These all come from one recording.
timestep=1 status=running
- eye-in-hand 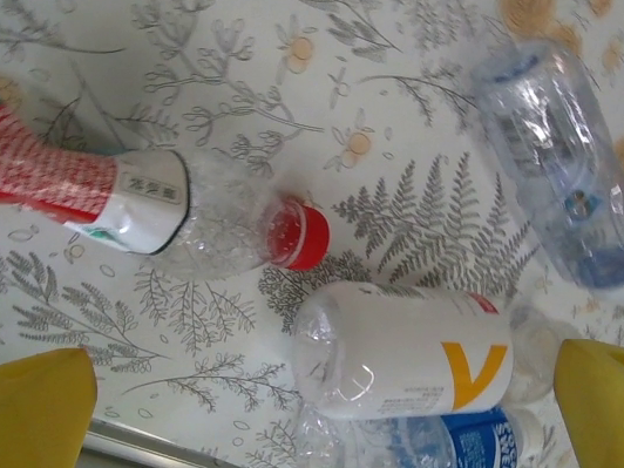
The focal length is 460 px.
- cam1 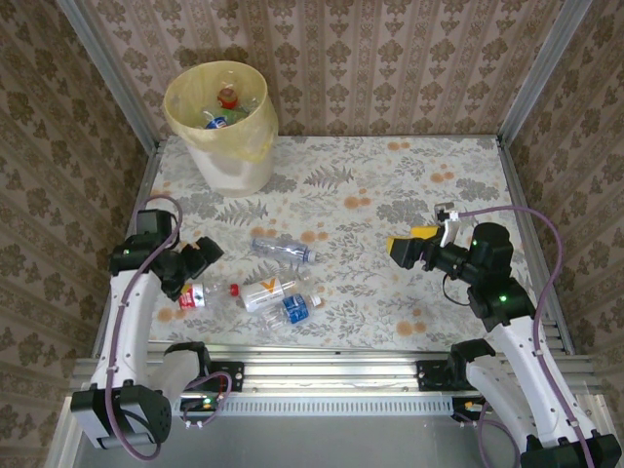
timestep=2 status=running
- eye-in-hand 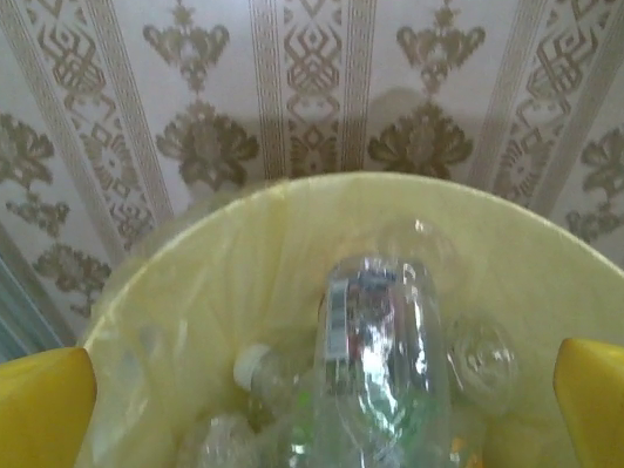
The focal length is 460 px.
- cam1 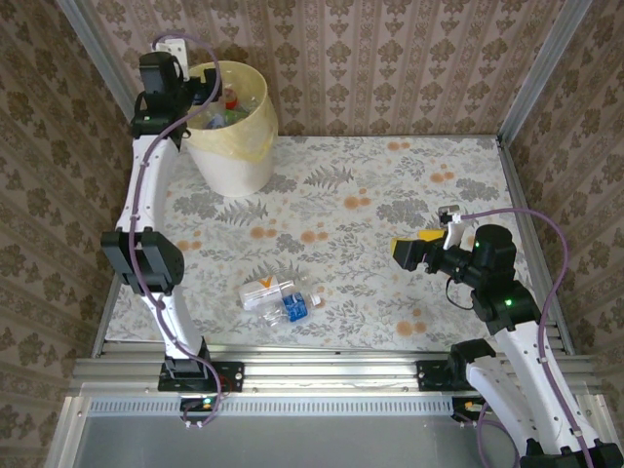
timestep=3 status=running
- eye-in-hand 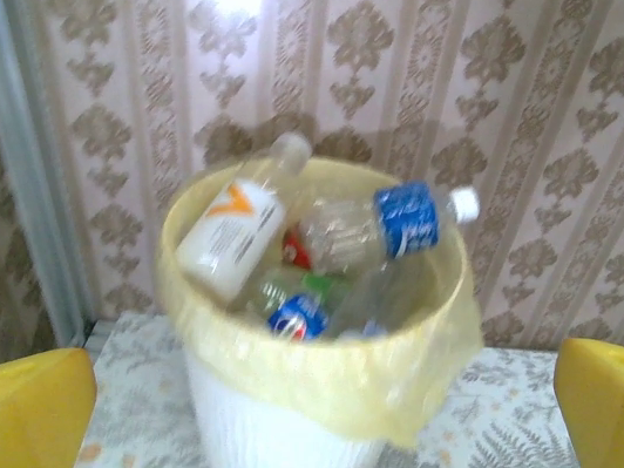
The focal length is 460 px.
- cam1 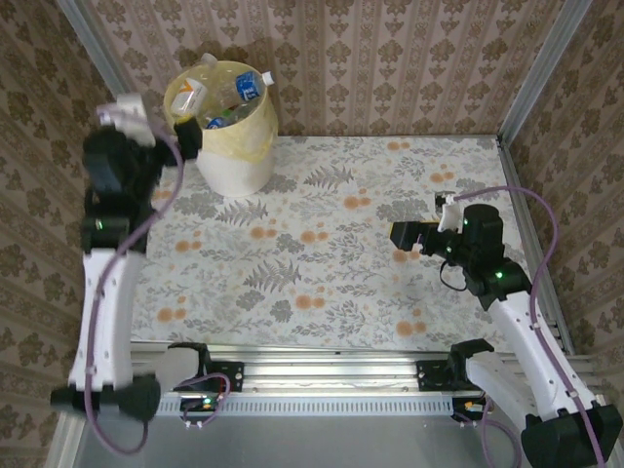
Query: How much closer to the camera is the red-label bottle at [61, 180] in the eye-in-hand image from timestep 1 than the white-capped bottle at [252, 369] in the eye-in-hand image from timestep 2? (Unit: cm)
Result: 18.5cm
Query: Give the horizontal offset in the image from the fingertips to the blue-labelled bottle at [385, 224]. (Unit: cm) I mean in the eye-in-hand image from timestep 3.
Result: 6.0cm right
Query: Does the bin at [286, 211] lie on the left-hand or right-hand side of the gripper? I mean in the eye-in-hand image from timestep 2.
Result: left
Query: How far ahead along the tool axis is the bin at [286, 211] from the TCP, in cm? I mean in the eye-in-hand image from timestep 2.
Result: around 17.2cm
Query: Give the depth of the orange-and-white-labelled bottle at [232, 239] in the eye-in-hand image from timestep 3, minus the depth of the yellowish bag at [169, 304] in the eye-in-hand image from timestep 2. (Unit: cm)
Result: 14.8cm
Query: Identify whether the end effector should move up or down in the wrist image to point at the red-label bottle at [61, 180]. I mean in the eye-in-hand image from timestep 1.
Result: up
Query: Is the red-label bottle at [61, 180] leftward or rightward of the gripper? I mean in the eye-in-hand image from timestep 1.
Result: left
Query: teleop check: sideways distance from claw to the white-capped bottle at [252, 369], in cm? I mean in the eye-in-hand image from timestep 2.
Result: 4.3cm left
